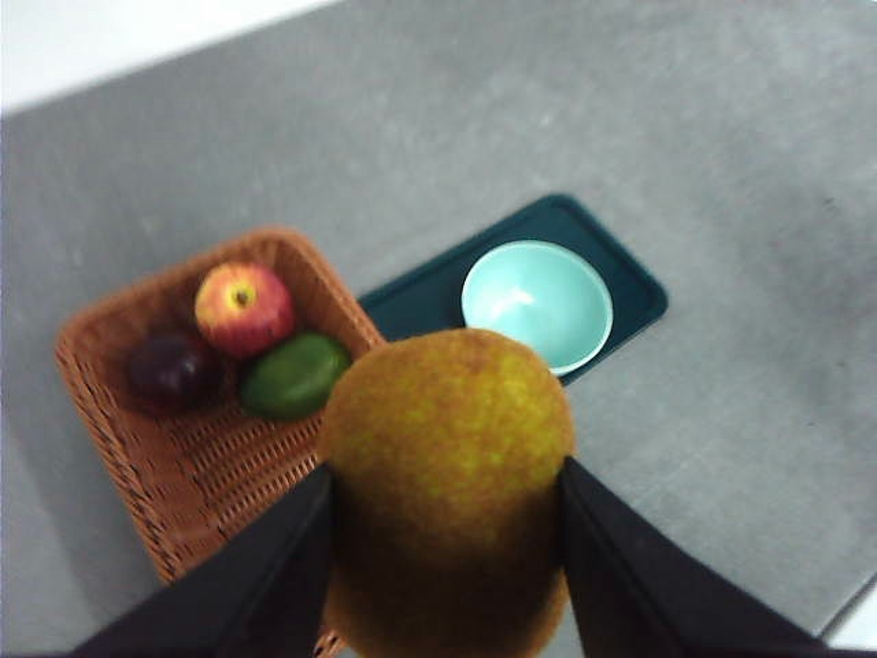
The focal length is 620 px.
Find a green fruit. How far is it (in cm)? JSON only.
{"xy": [293, 374], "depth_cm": 44.3}
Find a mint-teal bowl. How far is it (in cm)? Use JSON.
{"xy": [536, 302], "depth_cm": 55.0}
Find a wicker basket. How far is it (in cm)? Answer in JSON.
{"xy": [178, 453], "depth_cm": 45.7}
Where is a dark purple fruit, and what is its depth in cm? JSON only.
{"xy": [170, 368], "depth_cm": 43.0}
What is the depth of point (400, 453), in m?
0.105
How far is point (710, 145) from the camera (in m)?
0.684
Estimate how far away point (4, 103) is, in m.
0.597
